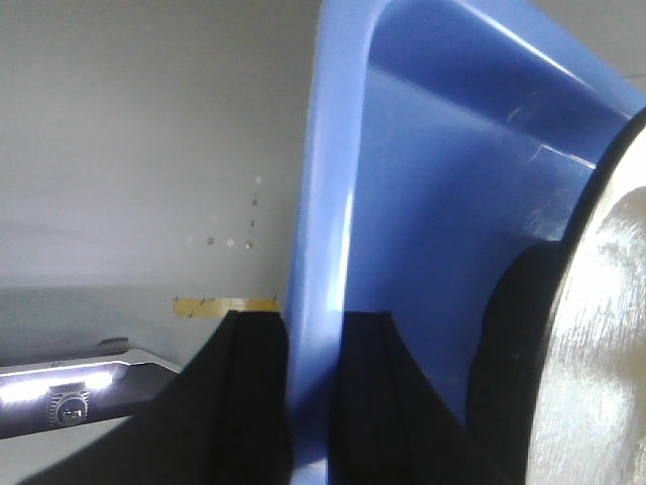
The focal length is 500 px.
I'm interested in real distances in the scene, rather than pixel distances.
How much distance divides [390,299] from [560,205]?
0.11 metres

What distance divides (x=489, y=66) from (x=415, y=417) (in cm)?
13.0

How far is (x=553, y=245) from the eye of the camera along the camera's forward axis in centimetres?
24.4

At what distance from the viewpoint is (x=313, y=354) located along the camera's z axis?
9.4 centimetres

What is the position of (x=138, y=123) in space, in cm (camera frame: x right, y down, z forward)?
(-37.3, -21.2, 109.5)

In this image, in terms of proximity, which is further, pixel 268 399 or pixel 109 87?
pixel 109 87

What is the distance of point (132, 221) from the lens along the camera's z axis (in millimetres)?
1121

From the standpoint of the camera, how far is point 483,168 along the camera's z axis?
8.68 inches

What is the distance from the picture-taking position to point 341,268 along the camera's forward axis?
4.05 inches

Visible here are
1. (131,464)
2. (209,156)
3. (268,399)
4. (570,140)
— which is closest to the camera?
(131,464)

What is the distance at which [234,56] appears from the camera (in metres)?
1.18

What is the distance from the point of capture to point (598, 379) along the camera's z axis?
0.23 meters

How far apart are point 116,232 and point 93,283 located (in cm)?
12.0

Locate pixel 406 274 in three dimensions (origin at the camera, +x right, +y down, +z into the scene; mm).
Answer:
(41, 23, 210)

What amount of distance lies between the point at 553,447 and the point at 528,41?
0.16 m

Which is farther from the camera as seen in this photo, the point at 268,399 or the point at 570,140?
the point at 570,140

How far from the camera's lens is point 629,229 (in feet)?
0.71

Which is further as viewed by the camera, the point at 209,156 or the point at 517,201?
the point at 209,156

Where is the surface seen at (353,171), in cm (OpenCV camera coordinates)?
(1.0, -1.1, 10.8)

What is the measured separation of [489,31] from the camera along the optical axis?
0.15 m

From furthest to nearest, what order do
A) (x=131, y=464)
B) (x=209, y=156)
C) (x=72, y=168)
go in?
(x=209, y=156) → (x=72, y=168) → (x=131, y=464)

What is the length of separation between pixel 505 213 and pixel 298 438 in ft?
0.58

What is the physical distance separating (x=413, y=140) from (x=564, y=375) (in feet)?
0.38
